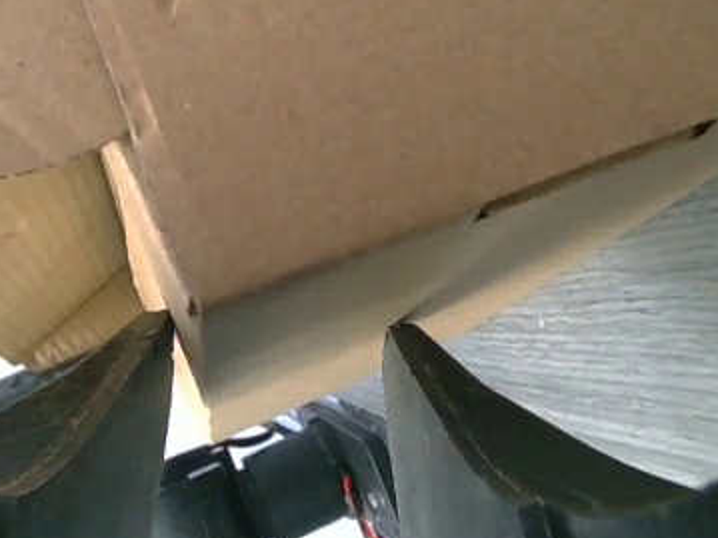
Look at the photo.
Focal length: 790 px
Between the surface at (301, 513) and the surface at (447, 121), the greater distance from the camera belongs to the surface at (301, 513).
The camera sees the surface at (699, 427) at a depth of 16.7 cm.
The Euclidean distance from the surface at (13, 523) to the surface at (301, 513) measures 44.3 cm.
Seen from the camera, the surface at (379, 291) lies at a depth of 10.6 cm.
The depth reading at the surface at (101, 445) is 9.3 cm.
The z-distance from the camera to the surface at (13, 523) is 6.4 cm.
